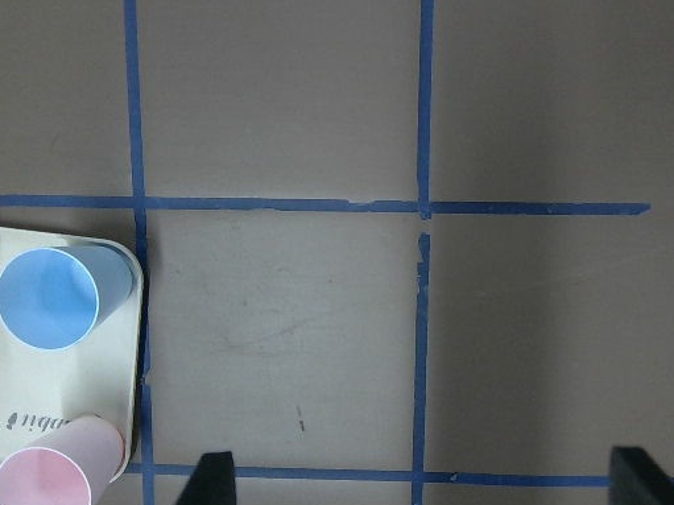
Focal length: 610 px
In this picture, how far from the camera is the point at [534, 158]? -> Depth: 49.1 centimetres.
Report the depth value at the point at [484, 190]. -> Roughly 49.8 centimetres.
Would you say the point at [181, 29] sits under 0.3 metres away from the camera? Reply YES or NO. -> NO
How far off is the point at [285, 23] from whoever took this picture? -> I'd estimate 49.2 centimetres.
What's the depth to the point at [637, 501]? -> I'd say 12.6 centimetres.
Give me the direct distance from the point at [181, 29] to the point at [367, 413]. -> Straight line: 35.7 centimetres.
